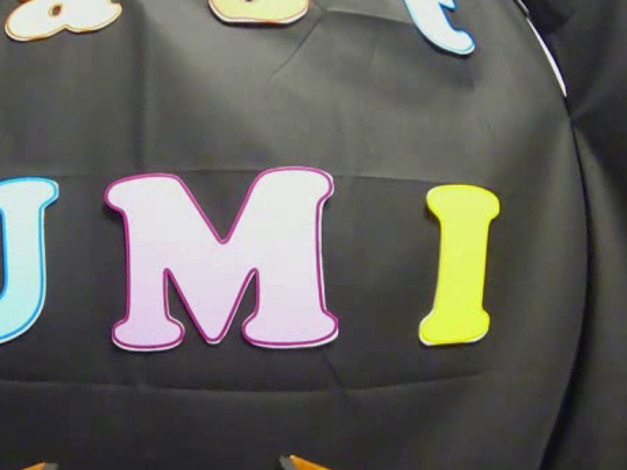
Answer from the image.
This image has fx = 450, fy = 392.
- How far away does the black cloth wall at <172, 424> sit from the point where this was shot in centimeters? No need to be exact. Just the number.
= 64
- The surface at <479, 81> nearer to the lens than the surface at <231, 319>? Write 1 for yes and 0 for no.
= 0
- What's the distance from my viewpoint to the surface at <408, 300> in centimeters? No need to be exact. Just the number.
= 76
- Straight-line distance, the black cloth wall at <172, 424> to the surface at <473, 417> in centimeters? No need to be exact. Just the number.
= 57
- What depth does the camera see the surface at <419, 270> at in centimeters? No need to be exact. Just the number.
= 77
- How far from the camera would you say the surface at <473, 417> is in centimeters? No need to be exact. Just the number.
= 77
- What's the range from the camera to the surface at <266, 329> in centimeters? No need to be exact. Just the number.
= 69
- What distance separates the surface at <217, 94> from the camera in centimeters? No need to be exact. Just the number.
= 74
